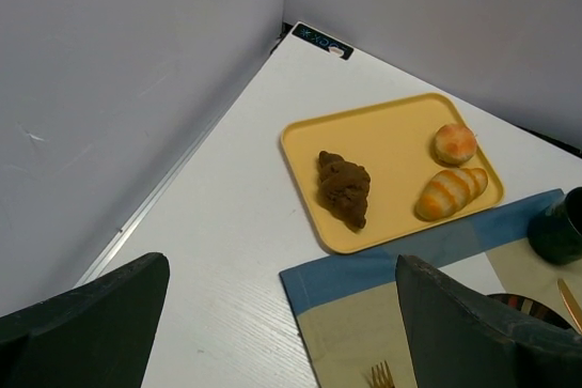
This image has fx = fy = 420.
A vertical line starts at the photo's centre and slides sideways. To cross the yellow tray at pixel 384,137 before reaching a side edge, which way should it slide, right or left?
right
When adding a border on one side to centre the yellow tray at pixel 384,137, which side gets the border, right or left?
right
